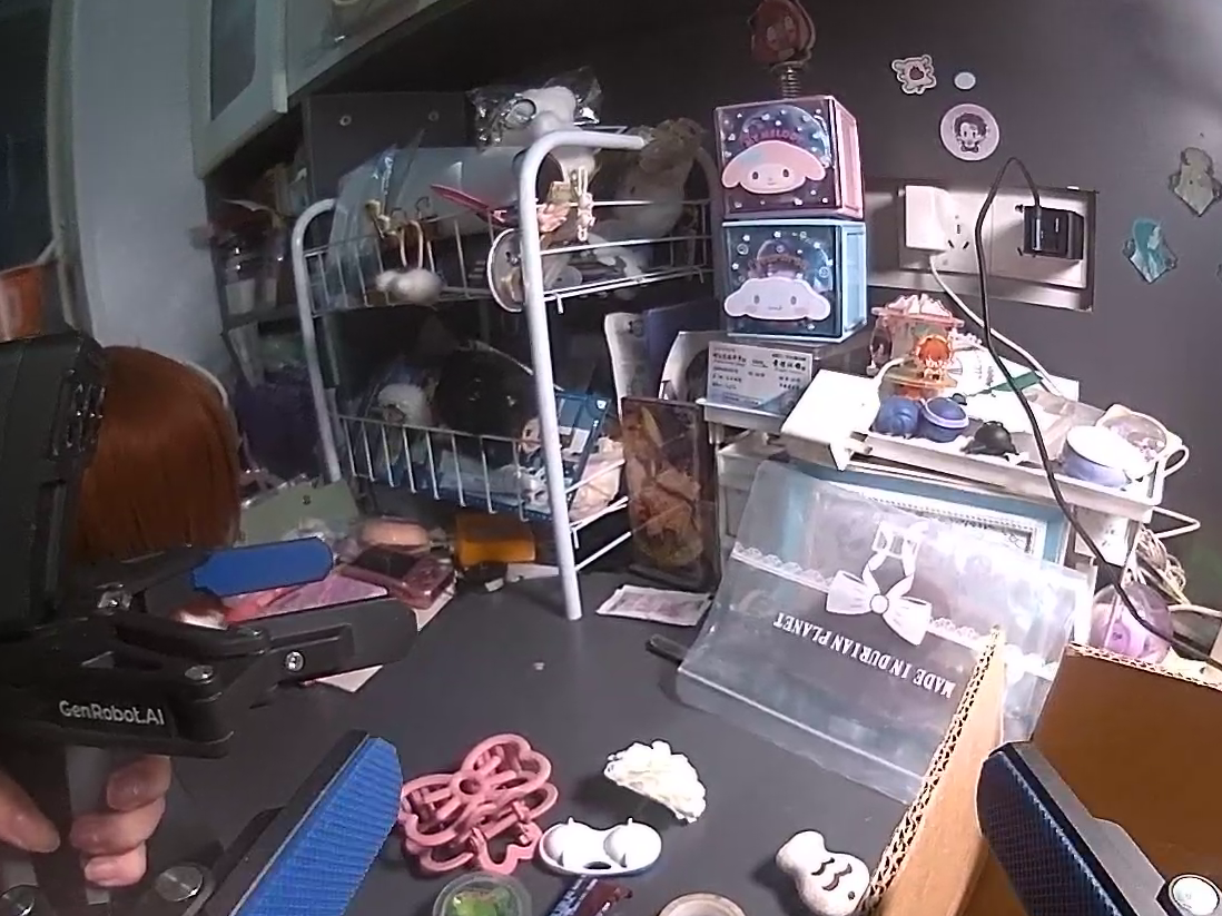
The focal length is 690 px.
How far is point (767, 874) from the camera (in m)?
0.32
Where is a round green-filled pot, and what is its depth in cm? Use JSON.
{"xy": [478, 912], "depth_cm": 27.7}
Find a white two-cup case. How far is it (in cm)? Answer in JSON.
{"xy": [598, 845], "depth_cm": 32.8}
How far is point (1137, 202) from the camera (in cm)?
39.3
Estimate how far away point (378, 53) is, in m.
0.48
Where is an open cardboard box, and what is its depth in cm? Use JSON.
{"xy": [1196, 751], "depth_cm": 15.9}
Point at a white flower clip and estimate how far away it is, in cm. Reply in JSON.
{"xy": [654, 776], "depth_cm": 34.8}
